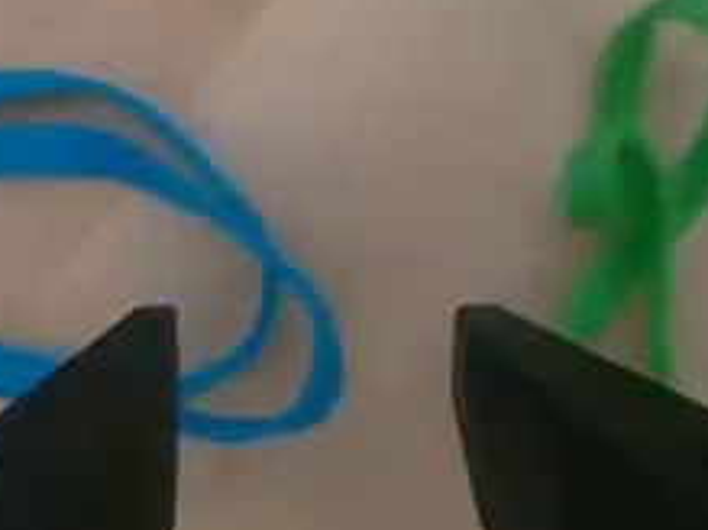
Operator: I'd like the distance from the camera to pixel 98,347. Roughly is fine.
Robot: The camera is 92 millimetres from pixel 98,347.
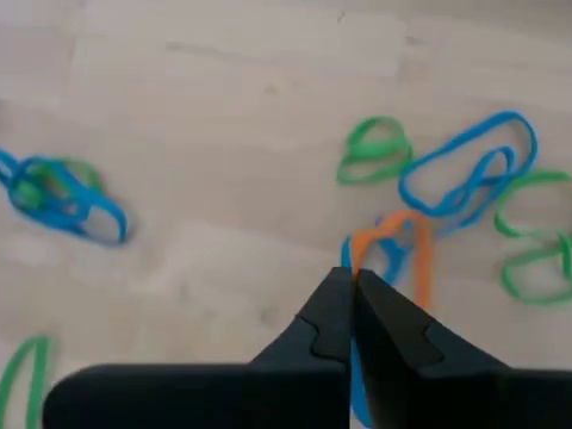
Operator: I'd like the distance from the camera to pixel 206,145. Roughly is fine.
Robot: The camera is 222 millimetres from pixel 206,145.
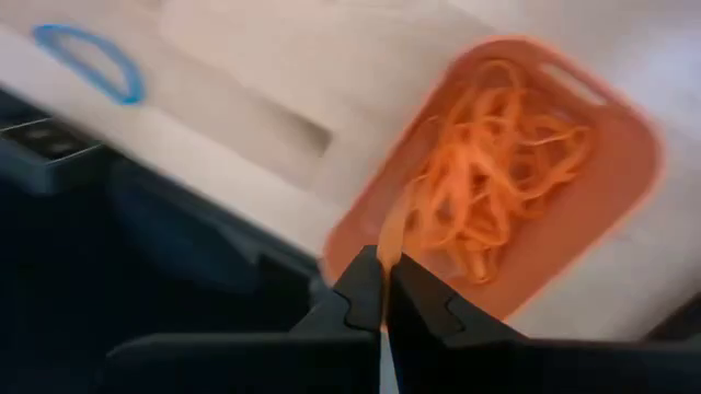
Operator: I'd like the distance from the camera to the orange basket at 515,186. Roughly is fine.
Robot: The camera is 193 millimetres from the orange basket at 515,186.
